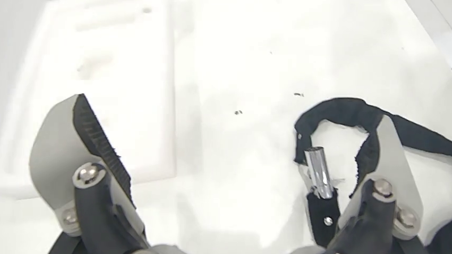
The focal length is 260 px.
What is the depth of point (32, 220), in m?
0.27
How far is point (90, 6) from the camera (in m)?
0.41
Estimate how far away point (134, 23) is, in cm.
37.8
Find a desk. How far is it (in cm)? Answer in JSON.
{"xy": [257, 3], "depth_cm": 42.2}
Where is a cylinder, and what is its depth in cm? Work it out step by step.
Position in the image: (317, 174)
Edges: (311, 147), (325, 198)
Apparent span = sqrt((325 - 311)**2 + (198 - 147)**2) = 53 px
True span ~ 5.0 cm
Distance from the camera = focal length * true span / apparent span = 260 * 5.0 / 53 = 24.5 cm
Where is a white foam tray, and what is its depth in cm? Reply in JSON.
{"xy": [148, 134], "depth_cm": 27.7}
